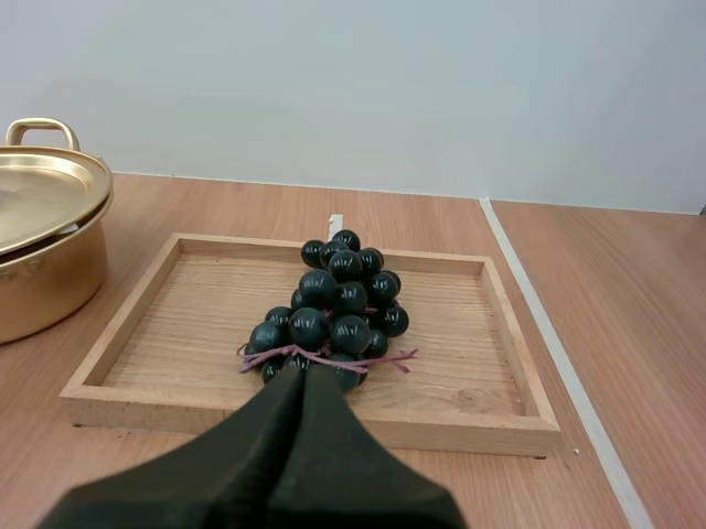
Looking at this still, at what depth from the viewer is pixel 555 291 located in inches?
14.15

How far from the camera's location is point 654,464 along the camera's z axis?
0.780ft

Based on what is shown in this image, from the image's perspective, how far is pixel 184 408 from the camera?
0.725 feet

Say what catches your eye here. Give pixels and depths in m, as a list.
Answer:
- pot [43,265]: 0.251 m
- wooden tray [153,321]: 0.286 m

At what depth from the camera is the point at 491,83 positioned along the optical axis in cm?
41.5

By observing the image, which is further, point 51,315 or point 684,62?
point 684,62

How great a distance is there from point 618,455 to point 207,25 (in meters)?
0.46

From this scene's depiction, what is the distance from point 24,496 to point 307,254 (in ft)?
0.66

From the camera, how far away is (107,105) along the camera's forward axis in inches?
17.08

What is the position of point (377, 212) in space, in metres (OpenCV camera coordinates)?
(0.023, -0.059, 0.448)

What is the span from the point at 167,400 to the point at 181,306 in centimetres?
9.3

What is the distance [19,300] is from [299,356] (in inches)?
6.98

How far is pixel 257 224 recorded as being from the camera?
0.41m

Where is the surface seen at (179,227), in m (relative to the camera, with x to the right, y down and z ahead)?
(-0.164, -0.039, 0.397)

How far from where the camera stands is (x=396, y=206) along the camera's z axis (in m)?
0.46

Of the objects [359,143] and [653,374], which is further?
[359,143]

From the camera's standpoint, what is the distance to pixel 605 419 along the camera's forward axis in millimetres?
260

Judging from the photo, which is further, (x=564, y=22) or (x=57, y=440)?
(x=564, y=22)
